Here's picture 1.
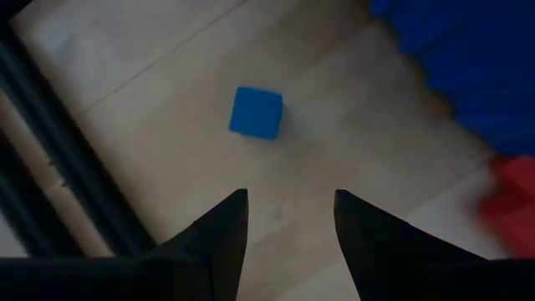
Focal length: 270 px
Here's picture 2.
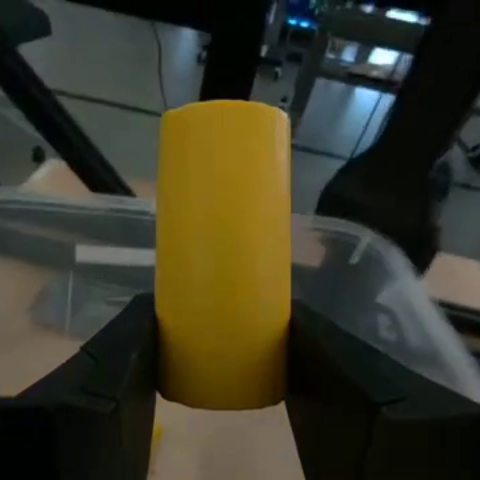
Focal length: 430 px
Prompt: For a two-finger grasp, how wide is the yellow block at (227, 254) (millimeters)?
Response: approx. 27 mm

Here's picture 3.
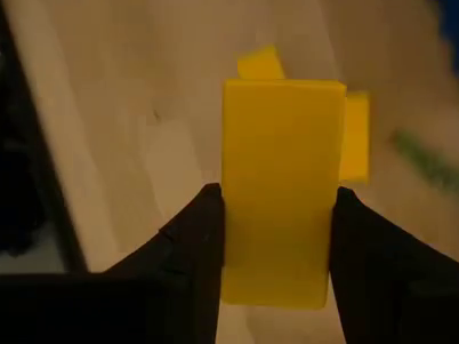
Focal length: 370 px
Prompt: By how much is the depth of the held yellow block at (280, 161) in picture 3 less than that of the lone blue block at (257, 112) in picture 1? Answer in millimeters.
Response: 70 mm

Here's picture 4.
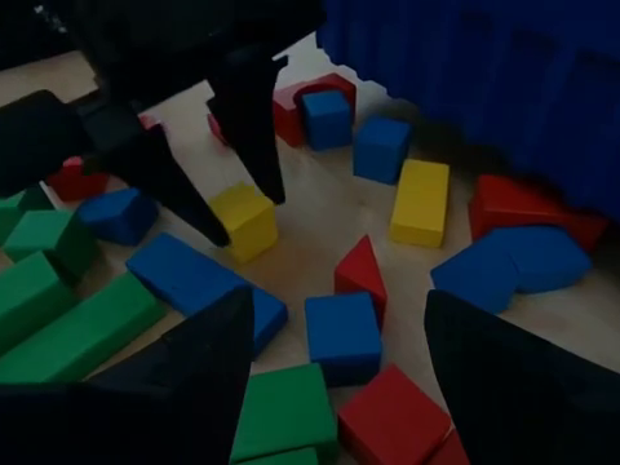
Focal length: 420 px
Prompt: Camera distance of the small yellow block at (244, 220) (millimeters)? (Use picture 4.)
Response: approx. 226 mm

